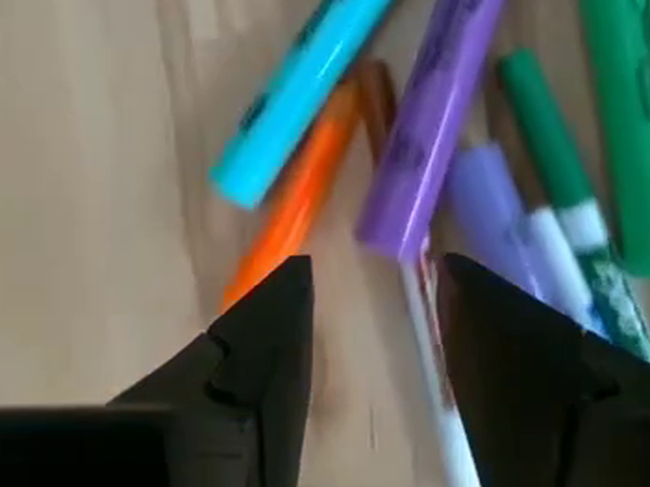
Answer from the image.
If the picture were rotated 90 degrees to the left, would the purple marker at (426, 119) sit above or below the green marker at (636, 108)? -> Below.
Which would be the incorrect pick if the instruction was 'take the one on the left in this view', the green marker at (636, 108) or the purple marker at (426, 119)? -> The green marker.
